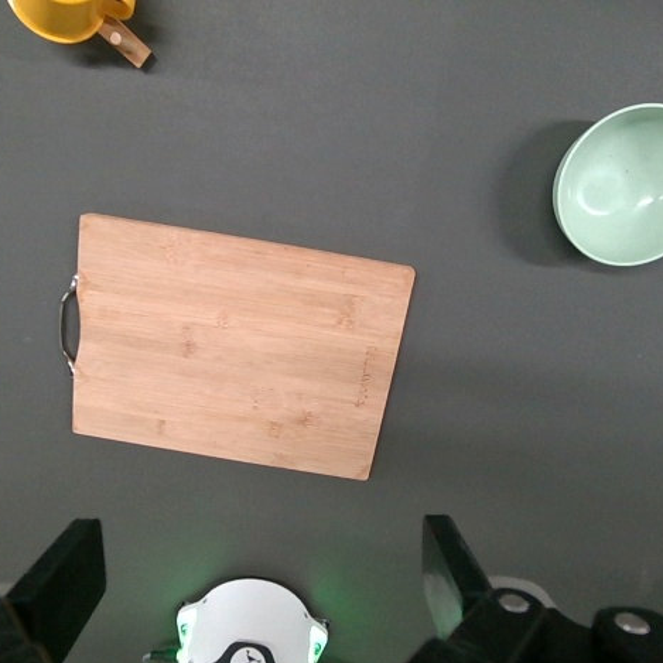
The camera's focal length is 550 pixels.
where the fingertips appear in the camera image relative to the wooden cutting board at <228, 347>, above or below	below
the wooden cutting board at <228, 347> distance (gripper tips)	41.0 cm
